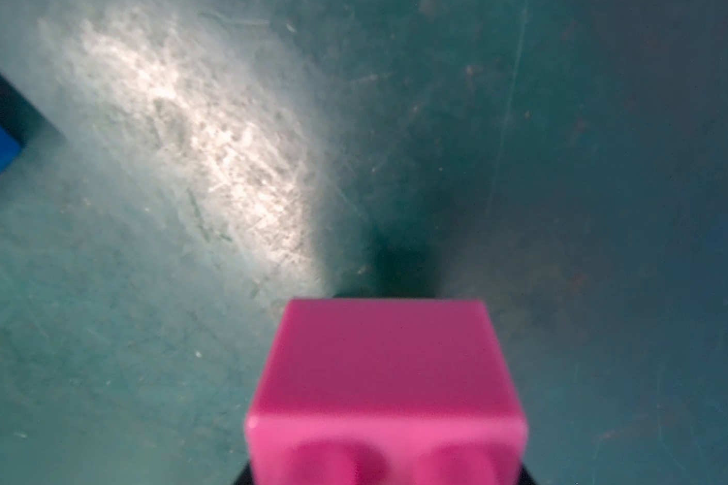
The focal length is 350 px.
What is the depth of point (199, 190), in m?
0.092
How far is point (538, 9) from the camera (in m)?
0.077
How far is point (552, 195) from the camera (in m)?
0.092
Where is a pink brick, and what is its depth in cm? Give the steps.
Position in the image: (360, 408)
Opposite edges: (250, 409), (521, 409)
Apparent span = 521 - 250 = 271 px
Actual span ≈ 4.4 cm
Distance from the camera = focal length · actual span / apparent span = 350 · 4.4 / 271 = 5.7 cm
